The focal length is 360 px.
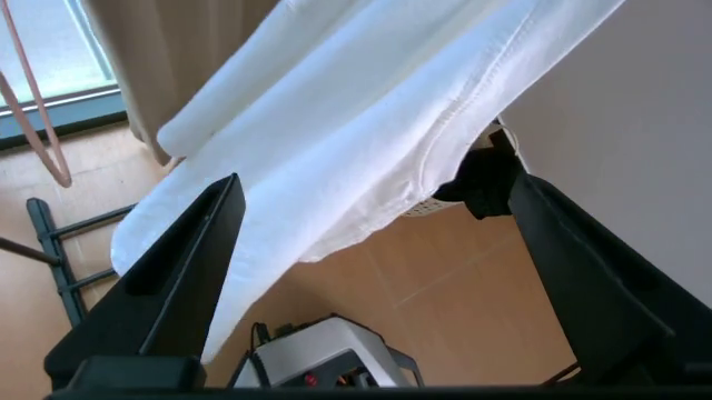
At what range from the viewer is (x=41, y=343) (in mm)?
971

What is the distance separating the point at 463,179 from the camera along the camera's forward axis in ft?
4.108

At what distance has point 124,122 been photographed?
1188mm

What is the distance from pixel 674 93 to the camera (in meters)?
1.109

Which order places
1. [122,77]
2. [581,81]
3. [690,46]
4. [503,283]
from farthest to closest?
[503,283]
[581,81]
[690,46]
[122,77]

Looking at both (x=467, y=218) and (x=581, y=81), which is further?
(x=467, y=218)

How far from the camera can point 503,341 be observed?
4.855 ft

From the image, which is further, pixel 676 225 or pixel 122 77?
pixel 676 225

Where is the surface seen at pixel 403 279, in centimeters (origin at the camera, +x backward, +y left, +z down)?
(-140.7, -20.4, 30.2)

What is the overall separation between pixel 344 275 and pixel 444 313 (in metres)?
0.439

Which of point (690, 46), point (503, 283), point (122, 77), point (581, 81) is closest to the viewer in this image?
point (122, 77)

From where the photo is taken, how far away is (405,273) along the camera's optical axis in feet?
4.654

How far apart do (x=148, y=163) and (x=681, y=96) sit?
1.693 m

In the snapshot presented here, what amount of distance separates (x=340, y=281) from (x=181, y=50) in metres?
0.882

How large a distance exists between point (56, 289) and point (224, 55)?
816mm

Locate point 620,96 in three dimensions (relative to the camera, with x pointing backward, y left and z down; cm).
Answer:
(-123.4, -93.1, -36.6)

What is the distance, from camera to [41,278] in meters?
1.010

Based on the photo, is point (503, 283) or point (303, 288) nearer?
point (303, 288)

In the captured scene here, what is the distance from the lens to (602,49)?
122.9cm

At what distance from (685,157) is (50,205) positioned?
6.418 ft

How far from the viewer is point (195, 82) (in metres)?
0.906

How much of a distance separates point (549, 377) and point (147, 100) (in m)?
1.734

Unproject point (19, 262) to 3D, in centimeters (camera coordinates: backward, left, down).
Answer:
(-100.1, 92.1, 17.0)
